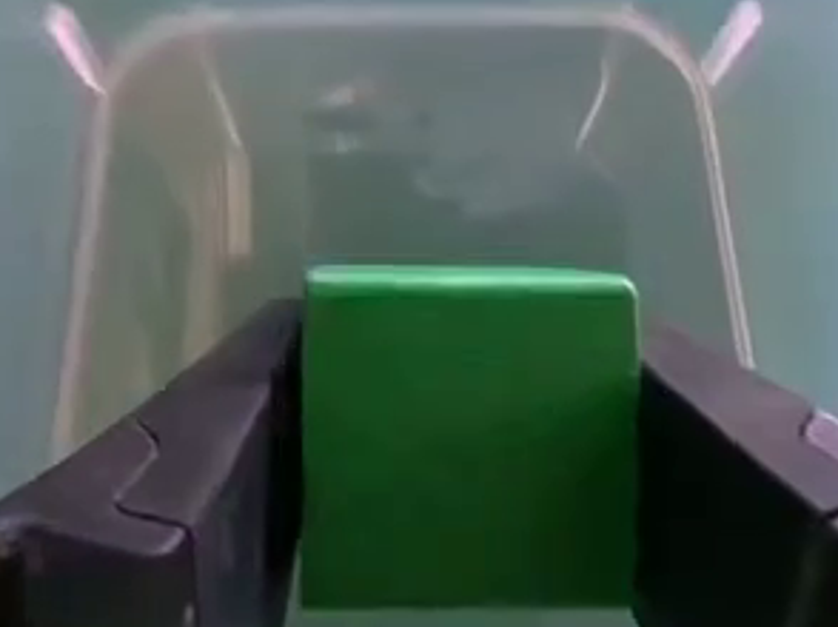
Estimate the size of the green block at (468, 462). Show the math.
True size ~ 3.0 cm
Edge pixels: (467, 604), (471, 268)
Size in pixels = sqrt((471 - 467)**2 + (604 - 268)**2) = 336 px
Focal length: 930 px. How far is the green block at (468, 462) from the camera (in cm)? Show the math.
Distance = focal length * true size / size in pixels = 930 * 3.0 / 336 = 8.3 cm
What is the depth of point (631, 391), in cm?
8.5
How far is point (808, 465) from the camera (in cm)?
6.6
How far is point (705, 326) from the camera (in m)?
0.159
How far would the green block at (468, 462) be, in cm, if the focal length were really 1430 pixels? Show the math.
Distance = focal length * true size / size in pixels = 1430 * 3.0 / 336 = 12.8 cm
